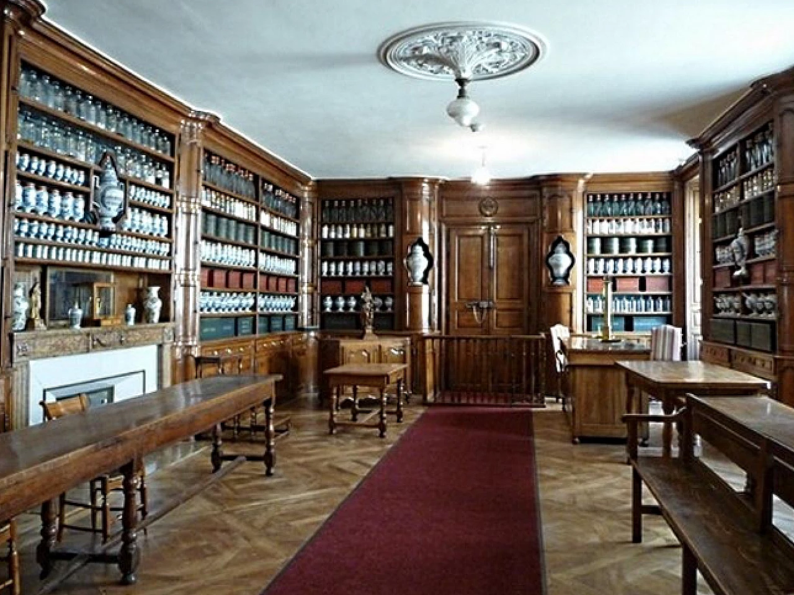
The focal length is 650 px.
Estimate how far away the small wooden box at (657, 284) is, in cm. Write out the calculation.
Opposite edges: (645, 284), (670, 283)
Real size: about 32.2 cm
Apparent size = sqrt((670 - 645)^2 + (284 - 283)^2) = 25 px
Distance from the camera = focal length * real size / apparent size = 650 * 32.2 / 25 = 837.2 cm
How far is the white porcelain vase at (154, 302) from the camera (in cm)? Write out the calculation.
Opposite edges: (153, 285), (153, 323)
Real size: about 31.8 cm
Apparent size = 323 - 285 = 38 px
Distance from the camera = focal length * real size / apparent size = 650 * 31.8 / 38 = 543.9 cm
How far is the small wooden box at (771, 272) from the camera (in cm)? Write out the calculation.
Opposite edges: (770, 261), (770, 284)
Real size: about 19.5 cm
Apparent size = 284 - 261 = 23 px
Distance from the camera = focal length * real size / apparent size = 650 * 19.5 / 23 = 551.1 cm
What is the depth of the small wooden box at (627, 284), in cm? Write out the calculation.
Opposite edges: (615, 285), (639, 284)
Real size: about 31.9 cm
Apparent size = sqrt((639 - 615)^2 + (285 - 284)^2) = 24 px
Distance from the camera = focal length * real size / apparent size = 650 * 31.9 / 24 = 864.0 cm
